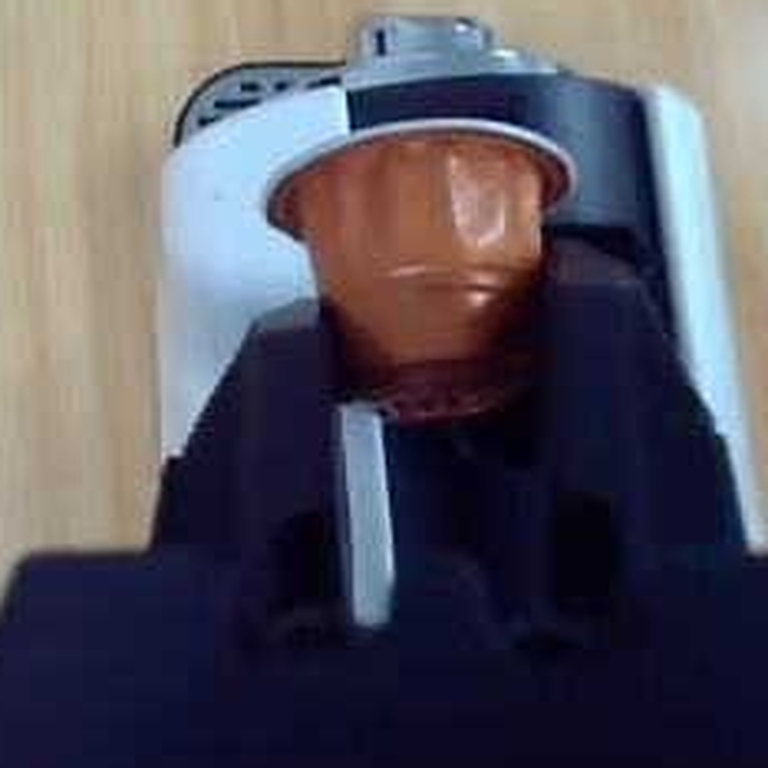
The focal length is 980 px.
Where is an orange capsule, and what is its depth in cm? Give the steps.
Pixel: (416, 232)
Edges: (418, 130), (418, 420)
Apparent span = 420 - 130 = 290 px
True span: about 3.2 cm
Distance = focal length * true span / apparent span = 980 * 3.2 / 290 = 10.8 cm
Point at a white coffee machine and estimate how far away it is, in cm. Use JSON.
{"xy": [219, 285], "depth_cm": 15.4}
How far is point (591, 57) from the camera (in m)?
0.40
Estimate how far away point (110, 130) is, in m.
0.35
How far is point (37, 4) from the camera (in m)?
0.34
